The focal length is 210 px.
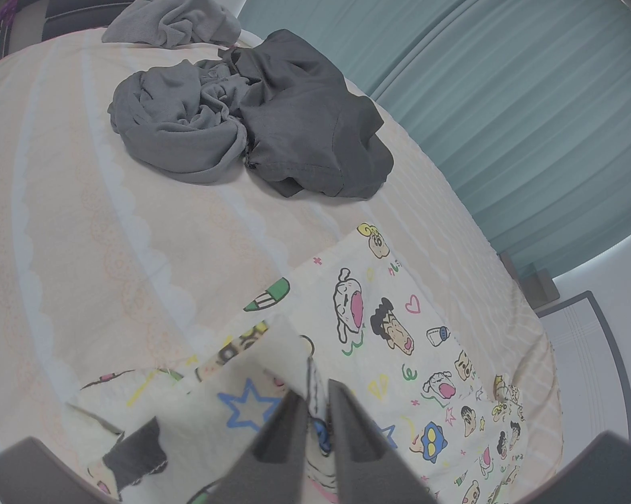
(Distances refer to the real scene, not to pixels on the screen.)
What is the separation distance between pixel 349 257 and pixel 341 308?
0.173 feet

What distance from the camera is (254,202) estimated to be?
0.565ft

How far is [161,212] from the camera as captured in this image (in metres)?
0.124

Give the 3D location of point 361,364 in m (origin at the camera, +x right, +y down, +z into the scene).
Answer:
(0.035, 0.084, 0.140)

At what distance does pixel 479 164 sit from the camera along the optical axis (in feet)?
3.374

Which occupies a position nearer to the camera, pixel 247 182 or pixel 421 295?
pixel 247 182

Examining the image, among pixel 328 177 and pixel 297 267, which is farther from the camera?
pixel 328 177

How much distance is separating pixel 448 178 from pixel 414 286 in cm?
131.5

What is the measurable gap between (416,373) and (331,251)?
5.62 inches

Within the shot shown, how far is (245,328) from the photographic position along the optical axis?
0.111 meters

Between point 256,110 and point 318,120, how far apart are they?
59mm

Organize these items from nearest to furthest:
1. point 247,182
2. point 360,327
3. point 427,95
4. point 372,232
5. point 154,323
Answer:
point 154,323 → point 360,327 → point 247,182 → point 372,232 → point 427,95

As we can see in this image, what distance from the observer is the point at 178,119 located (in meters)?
0.121

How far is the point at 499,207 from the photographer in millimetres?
1053

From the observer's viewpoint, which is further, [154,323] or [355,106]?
[355,106]

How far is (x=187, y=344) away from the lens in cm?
9.4

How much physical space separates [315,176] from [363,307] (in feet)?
0.407

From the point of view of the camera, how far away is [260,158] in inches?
6.55

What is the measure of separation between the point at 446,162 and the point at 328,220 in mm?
1347

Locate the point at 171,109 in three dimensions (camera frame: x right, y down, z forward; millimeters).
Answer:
(-102, -105, 116)

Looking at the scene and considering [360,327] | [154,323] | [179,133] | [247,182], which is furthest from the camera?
[247,182]

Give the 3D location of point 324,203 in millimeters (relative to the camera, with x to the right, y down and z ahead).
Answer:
(10, -53, 224)

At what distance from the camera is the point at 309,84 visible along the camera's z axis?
199 mm
